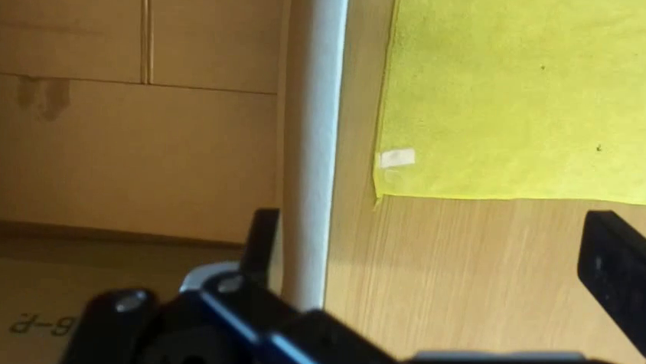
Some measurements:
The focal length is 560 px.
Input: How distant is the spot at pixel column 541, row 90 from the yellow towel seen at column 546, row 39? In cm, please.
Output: 5.2
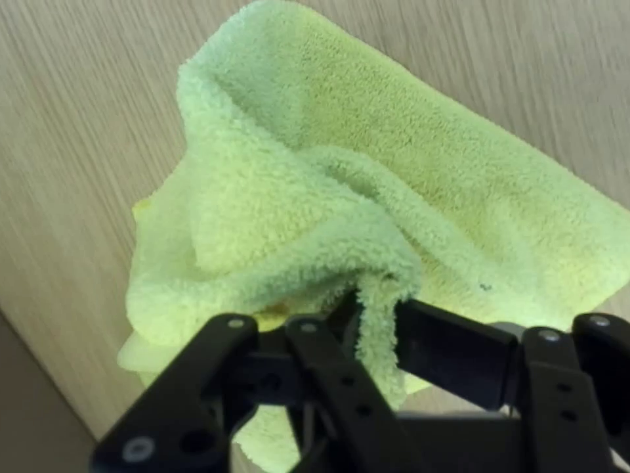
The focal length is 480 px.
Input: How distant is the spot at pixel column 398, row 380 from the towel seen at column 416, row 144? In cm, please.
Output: 11.4
